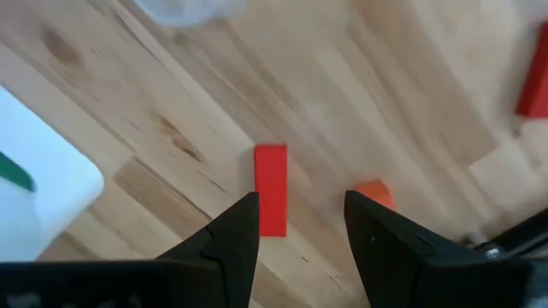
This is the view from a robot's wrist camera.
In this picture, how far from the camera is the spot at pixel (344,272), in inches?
Approximately 11.8 inches
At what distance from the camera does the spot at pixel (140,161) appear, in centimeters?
Approximately 25.9 centimeters
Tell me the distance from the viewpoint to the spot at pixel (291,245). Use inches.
Approximately 11.4 inches
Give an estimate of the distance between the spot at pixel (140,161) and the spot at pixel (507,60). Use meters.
Approximately 0.327 meters
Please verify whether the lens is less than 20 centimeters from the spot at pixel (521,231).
No
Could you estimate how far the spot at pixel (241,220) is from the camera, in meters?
Approximately 0.079 meters
